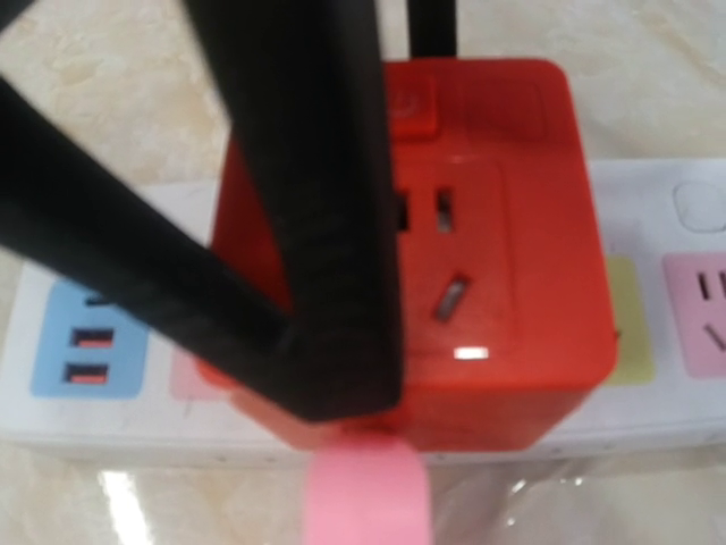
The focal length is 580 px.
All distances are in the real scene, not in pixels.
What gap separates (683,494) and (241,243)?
13.8 cm

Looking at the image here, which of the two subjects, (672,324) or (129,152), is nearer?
(672,324)

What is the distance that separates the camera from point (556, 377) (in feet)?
0.236

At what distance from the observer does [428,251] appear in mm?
82

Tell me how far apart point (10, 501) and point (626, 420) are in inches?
7.00

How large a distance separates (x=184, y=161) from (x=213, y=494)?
11.9cm

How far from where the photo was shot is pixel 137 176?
0.678ft

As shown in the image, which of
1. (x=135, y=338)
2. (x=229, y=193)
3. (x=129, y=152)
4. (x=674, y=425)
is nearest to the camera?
(x=229, y=193)

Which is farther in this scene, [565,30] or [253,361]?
[565,30]

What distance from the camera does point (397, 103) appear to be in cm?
9.1

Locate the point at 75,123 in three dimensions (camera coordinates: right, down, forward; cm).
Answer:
(-11.8, -6.3, 22.4)

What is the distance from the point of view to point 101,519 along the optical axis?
154mm

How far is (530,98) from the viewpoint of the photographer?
92mm

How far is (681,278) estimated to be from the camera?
13.7 centimetres

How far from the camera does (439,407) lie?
8.4 centimetres

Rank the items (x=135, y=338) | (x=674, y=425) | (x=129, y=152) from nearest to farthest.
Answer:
1. (x=674, y=425)
2. (x=135, y=338)
3. (x=129, y=152)

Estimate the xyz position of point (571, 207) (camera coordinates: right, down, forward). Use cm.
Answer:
(3.2, -1.0, 8.3)

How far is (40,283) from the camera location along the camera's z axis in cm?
15.5

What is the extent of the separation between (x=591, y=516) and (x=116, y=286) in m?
0.136

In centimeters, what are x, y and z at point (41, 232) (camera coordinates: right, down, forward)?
(-3.3, -0.4, 5.6)

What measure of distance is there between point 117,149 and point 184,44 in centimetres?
5.9

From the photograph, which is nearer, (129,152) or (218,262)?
(218,262)

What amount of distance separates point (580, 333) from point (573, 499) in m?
0.092
